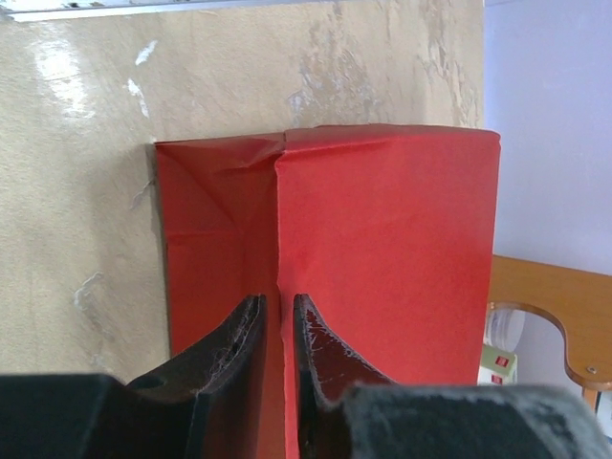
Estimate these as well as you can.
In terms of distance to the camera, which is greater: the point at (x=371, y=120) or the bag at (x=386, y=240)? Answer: the point at (x=371, y=120)
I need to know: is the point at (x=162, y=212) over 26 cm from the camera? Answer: no
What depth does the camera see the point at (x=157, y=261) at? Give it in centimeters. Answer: 20.2 cm.
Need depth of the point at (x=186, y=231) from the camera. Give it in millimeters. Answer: That's 188 mm.
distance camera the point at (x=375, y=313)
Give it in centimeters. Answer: About 20.0 cm.
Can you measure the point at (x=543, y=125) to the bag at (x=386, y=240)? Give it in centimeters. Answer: Looks like 39.0 cm.
